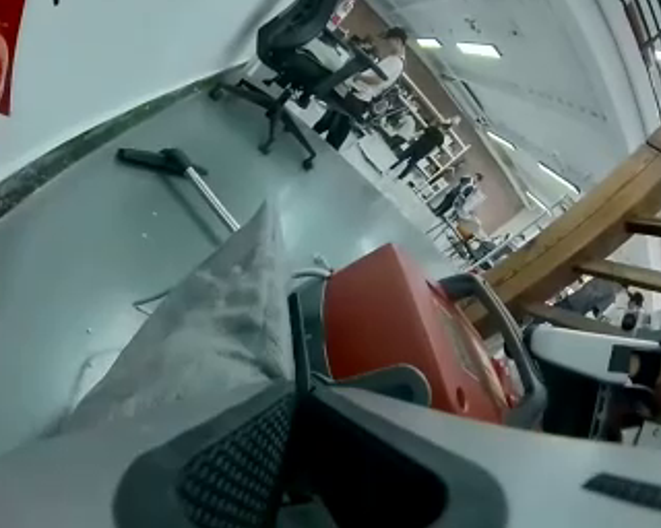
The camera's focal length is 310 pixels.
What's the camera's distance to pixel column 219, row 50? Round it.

1.04 m

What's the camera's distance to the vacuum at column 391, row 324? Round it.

0.18 m

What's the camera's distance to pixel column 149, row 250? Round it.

0.57 m

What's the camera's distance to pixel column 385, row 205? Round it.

2.67 m

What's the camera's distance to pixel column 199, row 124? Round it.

1.04 m

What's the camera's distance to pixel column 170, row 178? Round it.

0.73 m

